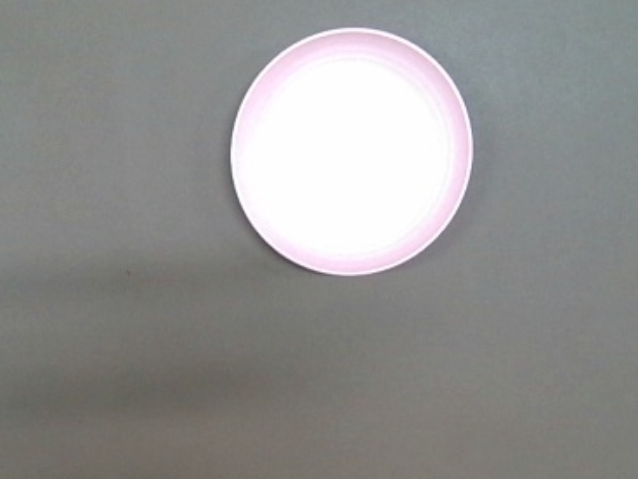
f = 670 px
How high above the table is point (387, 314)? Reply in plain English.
Its height is 0.0 centimeters.
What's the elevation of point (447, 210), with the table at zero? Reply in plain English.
Its height is 2.0 centimeters.
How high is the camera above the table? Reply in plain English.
The camera is at 58.9 centimeters.
